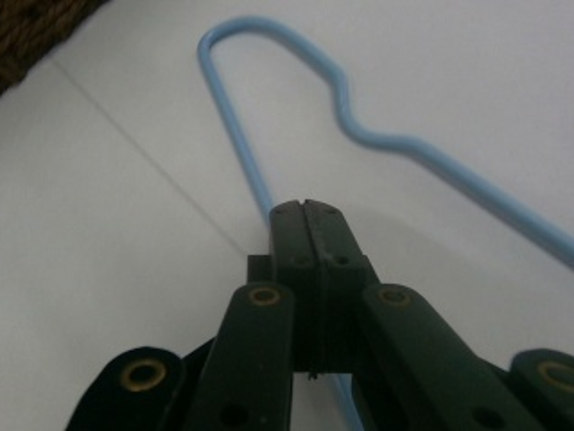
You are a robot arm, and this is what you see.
Question: How far is the spot at (x=58, y=324) to the spot at (x=219, y=221)?
A: 4.0 centimetres
B: 6.1 centimetres
Answer: B

Question: From the camera's point of view, is the spot at (x=347, y=412) or the spot at (x=372, y=137) farther away?
A: the spot at (x=347, y=412)
B: the spot at (x=372, y=137)
Answer: B

Question: Roughly how far is the spot at (x=384, y=378) from the spot at (x=515, y=291) in the actual scene?
A: 3.7 centimetres
B: 6.4 centimetres
Answer: B

Question: The spot at (x=384, y=378) — depth?
A: 3.9 centimetres
B: 6.3 centimetres
C: 1.5 centimetres
D: 2.4 centimetres
Answer: B

Question: Which of the spot at (x=515, y=291) and the spot at (x=356, y=126) is at the front, depth-wise?
A: the spot at (x=515, y=291)
B: the spot at (x=356, y=126)
Answer: A

Question: How far from the camera would you say the spot at (x=219, y=221) is?
A: 12.4 centimetres
B: 17.9 centimetres
Answer: A

Question: Compute the depth of the spot at (x=58, y=324) in camera coordinates.
A: 23.6 centimetres
B: 12.0 centimetres
C: 6.1 centimetres
D: 46.4 centimetres
Answer: B

